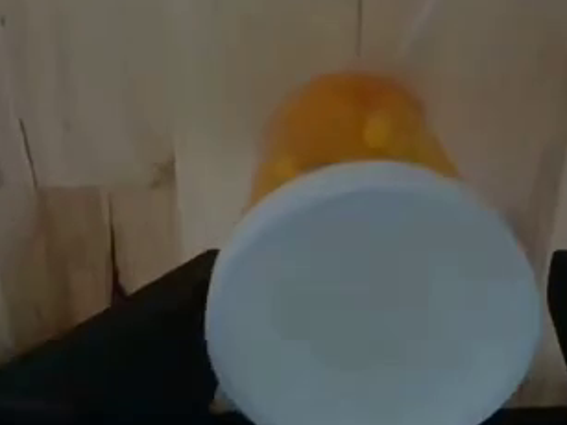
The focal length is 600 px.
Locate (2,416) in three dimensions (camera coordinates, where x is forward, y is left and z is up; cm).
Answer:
(4.9, 2.1, -1.6)

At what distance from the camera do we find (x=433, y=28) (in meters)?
0.13

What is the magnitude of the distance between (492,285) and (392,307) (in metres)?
0.01

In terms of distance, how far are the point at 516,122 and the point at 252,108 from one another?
65mm

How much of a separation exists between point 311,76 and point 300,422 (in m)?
0.08

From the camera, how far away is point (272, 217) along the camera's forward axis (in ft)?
0.27

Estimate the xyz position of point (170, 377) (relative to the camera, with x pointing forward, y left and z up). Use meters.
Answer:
(0.081, 0.014, -0.021)

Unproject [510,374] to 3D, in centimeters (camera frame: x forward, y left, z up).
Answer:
(9.1, -3.5, -2.5)

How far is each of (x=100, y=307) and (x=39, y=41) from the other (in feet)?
0.24

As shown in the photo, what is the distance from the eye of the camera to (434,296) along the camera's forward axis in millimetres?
87

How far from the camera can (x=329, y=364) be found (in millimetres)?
93

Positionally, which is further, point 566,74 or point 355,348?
point 566,74

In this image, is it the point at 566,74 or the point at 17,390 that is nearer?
the point at 17,390

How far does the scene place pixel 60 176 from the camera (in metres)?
0.15

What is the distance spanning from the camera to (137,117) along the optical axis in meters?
0.14

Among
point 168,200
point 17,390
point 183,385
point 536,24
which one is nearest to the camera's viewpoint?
point 17,390

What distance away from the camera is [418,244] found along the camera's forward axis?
83 millimetres

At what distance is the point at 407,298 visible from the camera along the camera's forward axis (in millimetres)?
87

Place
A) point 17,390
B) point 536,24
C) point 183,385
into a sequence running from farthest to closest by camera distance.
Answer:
point 536,24 → point 183,385 → point 17,390

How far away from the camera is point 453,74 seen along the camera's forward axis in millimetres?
137

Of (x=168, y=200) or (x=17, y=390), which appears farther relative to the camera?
(x=168, y=200)

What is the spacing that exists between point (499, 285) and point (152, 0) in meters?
0.10
